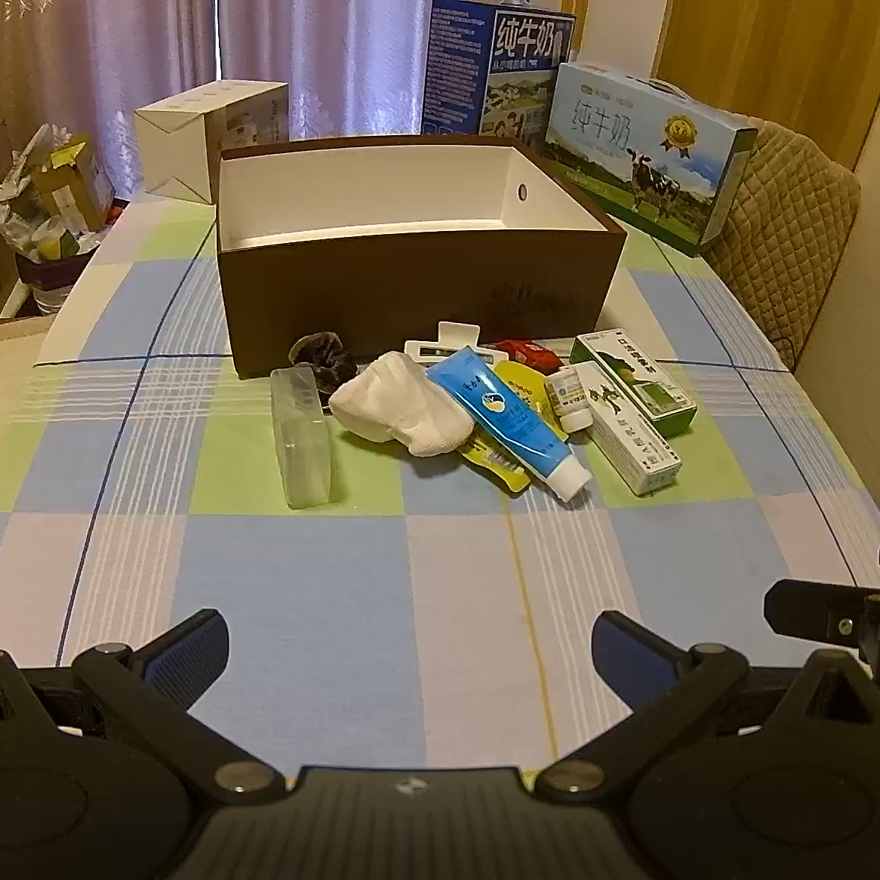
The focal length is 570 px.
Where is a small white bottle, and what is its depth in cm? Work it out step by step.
Position in the image: (566, 393)
Edges: (556, 371), (581, 429)
Apparent size = sqrt((581 - 556)**2 + (429 - 371)**2) = 63 px
Physical size ~ 4.9 cm
Depth = focal length * physical size / apparent size = 570 * 4.9 / 63 = 44.3 cm
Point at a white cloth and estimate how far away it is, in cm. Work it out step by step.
Position in the image: (389, 400)
Edges: (358, 374), (441, 453)
Apparent size = sqrt((441 - 358)**2 + (453 - 374)**2) = 115 px
Physical size ~ 8.0 cm
Depth = focal length * physical size / apparent size = 570 * 8.0 / 115 = 39.7 cm
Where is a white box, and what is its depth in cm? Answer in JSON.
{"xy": [184, 130], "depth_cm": 57.8}
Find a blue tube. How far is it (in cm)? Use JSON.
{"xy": [465, 376], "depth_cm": 42.5}
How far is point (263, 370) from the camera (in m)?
0.462
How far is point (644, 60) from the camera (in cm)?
67.4
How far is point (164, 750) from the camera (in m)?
0.063
